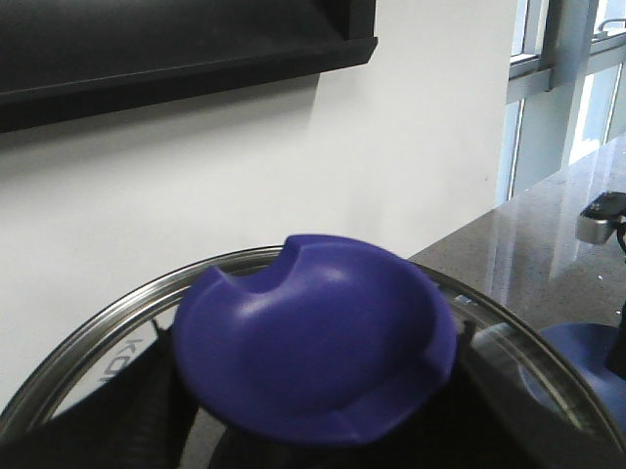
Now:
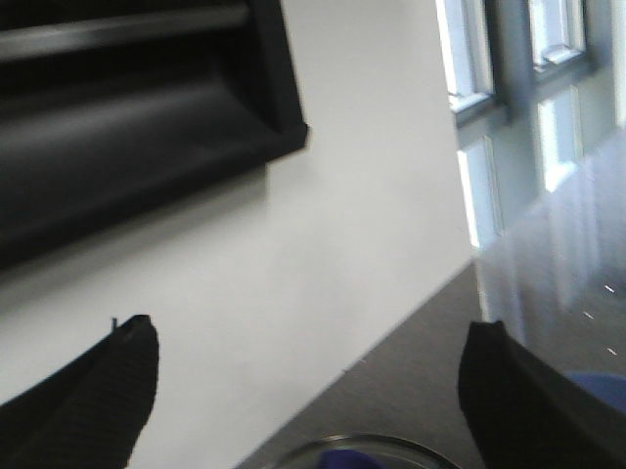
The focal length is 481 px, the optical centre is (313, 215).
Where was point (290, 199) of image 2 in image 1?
[335, 117]
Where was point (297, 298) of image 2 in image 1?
[322, 219]
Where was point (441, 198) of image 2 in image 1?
[477, 149]
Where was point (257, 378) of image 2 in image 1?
hidden
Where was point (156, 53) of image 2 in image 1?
out of view
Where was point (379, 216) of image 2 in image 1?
[415, 154]
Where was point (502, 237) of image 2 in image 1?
[524, 201]
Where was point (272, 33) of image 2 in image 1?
out of view
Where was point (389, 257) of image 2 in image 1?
[415, 197]
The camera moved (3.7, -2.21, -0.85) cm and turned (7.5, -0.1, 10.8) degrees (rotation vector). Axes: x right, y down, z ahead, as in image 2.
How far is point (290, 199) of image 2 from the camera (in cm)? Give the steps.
Match in image 1: (335, 117)
Lens distortion: small
Corrected for the turn = (335, 117) rotated by (-7.5, 0.1, -10.8) degrees = (323, 178)
Shift in x = 323 - 290 = 33 px
Pixels from centre = 323 - 313 = 10 px
Depth = (focal length * move right - pixels from centre * move ahead) / shift = (481 * 3.7 - 10 * (-0.85)) / 33 = (1779.7 - (-8.5)) / 33 = 1788.2 / 33 = 54.2 cm
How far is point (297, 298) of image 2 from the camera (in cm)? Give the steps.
Match in image 1: (322, 219)
Lens distortion: small
Corrected for the turn = (322, 219) rotated by (-7.5, 0.1, -10.8) degrees = (329, 280)
Shift in x = 329 - 297 = 32 px
Pixels from centre = 329 - 313 = 16 px
Depth = (focal length * move right - pixels from centre * move ahead) / shift = (481 * 3.7 - 16 * (-0.85)) / 32 = (1779.7 - (-13.6)) / 32 = 1793.3 / 32 = 56.0 cm
